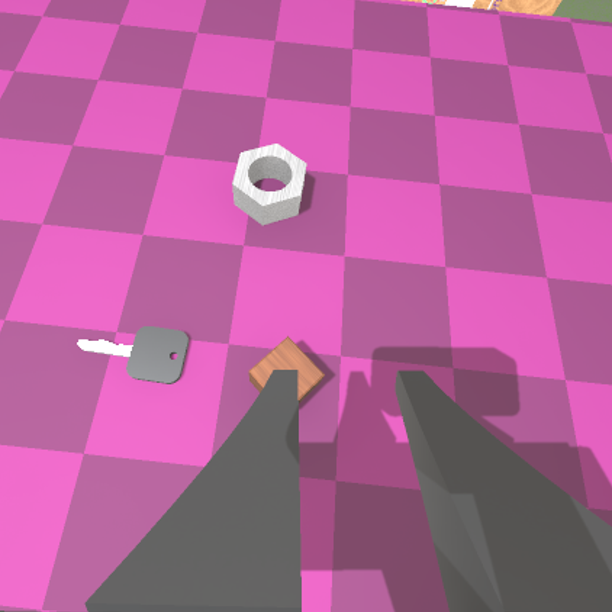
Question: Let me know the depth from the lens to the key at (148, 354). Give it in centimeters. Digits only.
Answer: 21.1

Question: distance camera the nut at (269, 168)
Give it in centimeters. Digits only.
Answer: 25.0

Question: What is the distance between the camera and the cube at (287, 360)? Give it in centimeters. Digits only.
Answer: 19.5

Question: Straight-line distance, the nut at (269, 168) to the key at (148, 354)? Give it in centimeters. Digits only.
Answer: 12.6

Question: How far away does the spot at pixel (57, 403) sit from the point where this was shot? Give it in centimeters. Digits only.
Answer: 20.2

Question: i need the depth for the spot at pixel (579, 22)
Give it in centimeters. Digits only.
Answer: 33.8

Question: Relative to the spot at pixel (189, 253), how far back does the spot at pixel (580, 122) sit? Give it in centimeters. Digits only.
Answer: 6.3

